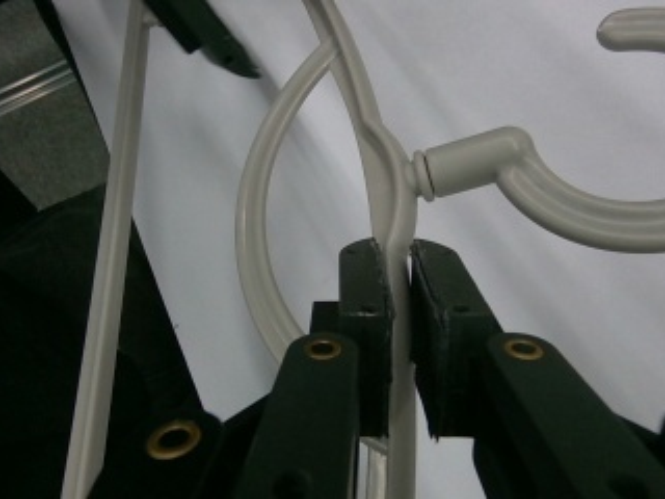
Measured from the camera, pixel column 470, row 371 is seventy-one millimetres away.
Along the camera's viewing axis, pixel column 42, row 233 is three hundred sixty-four millimetres out.
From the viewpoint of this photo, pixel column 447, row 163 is eighty-nine millimetres away.
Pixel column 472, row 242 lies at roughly two hundred seven millimetres from the camera.
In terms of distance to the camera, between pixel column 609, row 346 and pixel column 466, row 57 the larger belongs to pixel column 466, row 57.
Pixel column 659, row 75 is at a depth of two hundred twenty-eight millimetres.
